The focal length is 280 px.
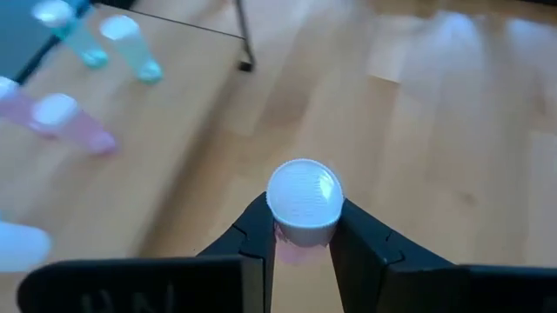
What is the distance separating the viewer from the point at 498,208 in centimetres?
27.0

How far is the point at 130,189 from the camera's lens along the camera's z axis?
0.242 m

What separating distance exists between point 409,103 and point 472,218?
0.138 m

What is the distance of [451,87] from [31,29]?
2.165 metres

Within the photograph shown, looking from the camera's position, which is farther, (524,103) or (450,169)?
(524,103)

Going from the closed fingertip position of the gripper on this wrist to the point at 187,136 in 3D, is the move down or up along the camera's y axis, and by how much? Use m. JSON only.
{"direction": "up", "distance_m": 0.040}

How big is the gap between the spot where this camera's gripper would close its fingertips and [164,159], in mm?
184

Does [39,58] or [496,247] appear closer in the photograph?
[496,247]

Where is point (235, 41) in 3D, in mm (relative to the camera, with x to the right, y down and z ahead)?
(-50, -128, 305)

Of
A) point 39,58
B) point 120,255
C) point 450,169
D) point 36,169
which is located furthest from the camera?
point 39,58

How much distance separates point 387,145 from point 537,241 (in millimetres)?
158

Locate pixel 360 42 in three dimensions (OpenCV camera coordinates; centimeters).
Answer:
(10.3, -15.2, 36.3)

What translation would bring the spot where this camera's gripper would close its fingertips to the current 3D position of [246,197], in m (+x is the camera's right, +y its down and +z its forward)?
(-0.044, 0.020, 0.173)

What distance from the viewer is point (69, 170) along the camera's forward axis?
24.9 centimetres

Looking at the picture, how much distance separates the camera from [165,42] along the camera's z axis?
308mm

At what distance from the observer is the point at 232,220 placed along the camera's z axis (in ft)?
0.898

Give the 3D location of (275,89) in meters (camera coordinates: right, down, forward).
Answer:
(-0.007, -0.082, 0.335)

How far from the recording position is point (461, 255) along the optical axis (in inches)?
10.01

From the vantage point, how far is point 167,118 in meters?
0.269

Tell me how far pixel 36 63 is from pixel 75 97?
5.568ft

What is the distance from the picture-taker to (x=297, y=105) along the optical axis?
32.5 cm

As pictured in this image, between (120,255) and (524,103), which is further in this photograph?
(524,103)

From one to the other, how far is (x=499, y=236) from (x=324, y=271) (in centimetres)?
16.8

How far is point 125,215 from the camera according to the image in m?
0.233

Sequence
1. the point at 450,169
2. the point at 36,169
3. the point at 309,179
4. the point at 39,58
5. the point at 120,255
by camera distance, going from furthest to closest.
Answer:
the point at 39,58 → the point at 450,169 → the point at 36,169 → the point at 120,255 → the point at 309,179

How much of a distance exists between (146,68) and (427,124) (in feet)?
0.991

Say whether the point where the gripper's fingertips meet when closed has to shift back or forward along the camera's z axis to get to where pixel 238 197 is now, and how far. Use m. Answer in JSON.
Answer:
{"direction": "forward", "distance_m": 0.173}
